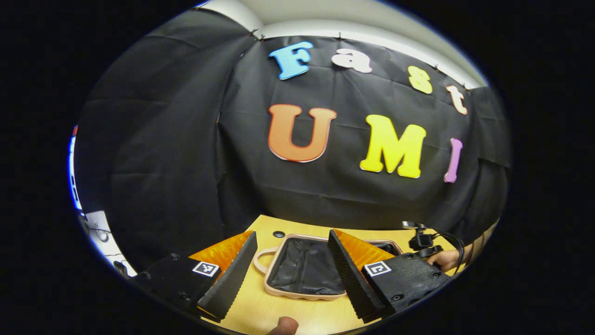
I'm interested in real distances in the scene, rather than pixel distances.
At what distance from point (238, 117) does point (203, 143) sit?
19.6cm

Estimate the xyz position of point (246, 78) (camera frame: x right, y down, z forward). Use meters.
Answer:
(-0.245, -0.497, 0.560)

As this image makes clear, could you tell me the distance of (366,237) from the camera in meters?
0.537

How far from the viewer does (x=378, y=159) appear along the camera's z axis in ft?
1.794

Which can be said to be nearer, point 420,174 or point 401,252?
point 401,252

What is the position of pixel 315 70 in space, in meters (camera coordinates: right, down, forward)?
(0.089, -0.544, 0.567)

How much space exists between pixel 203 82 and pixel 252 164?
48.4cm

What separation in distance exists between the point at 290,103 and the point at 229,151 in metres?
0.362

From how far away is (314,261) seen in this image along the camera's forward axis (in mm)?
353

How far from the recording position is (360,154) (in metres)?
0.560

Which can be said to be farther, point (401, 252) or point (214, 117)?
point (214, 117)

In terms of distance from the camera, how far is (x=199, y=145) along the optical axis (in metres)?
0.497

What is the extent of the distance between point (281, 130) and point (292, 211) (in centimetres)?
40.7

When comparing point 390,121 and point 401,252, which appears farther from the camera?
point 390,121

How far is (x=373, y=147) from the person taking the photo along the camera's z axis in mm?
547

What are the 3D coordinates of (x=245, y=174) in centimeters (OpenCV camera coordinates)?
(-23.1, 2.9, 63.2)

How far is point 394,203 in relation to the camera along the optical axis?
55.1 cm

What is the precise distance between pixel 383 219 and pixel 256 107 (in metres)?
0.834

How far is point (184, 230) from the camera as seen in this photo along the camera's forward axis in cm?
43.8

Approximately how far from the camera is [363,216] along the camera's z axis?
586 mm

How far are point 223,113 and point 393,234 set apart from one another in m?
1.051
